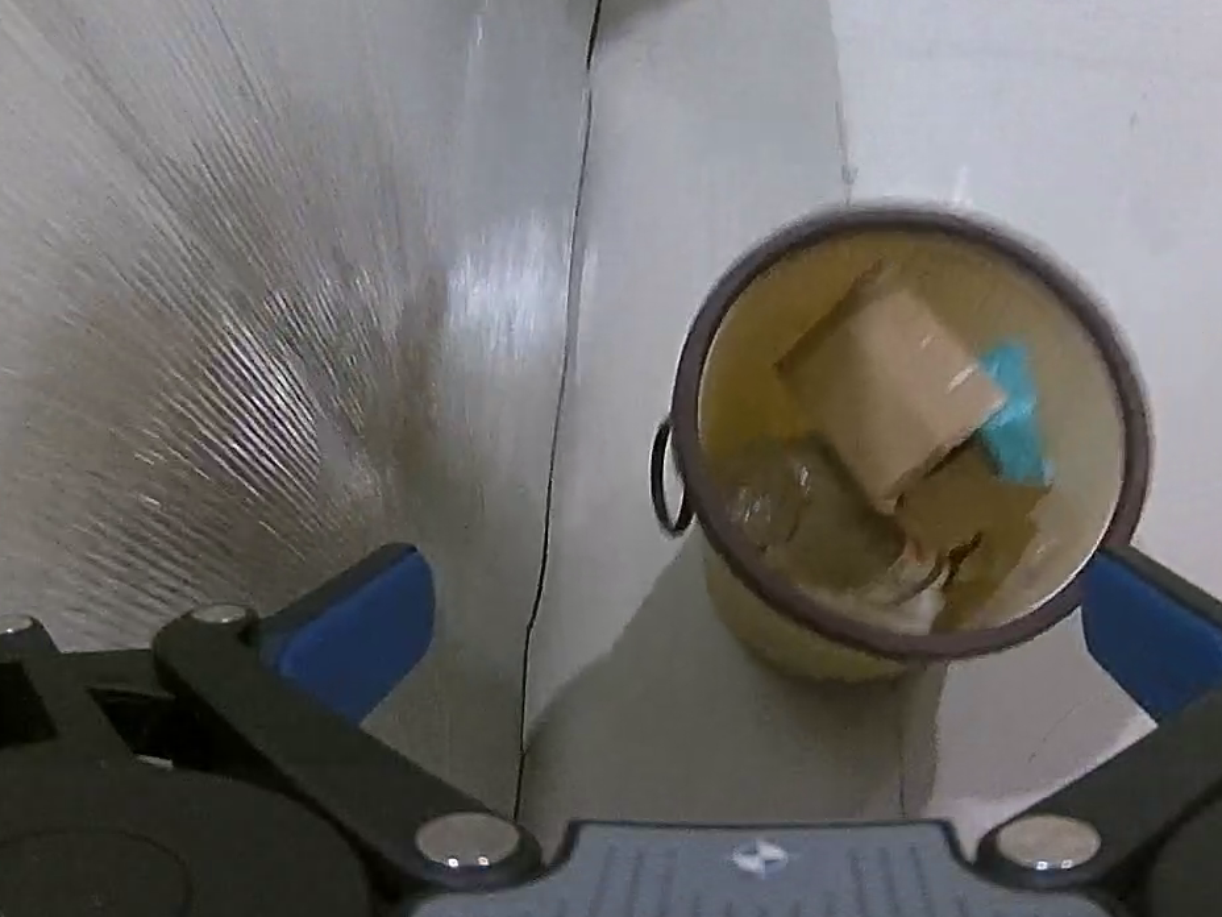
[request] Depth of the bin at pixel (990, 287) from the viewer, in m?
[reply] 0.576
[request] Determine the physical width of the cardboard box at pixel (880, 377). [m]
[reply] 0.091
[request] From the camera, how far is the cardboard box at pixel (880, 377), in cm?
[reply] 54.5
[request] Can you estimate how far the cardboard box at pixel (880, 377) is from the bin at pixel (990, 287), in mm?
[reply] 92
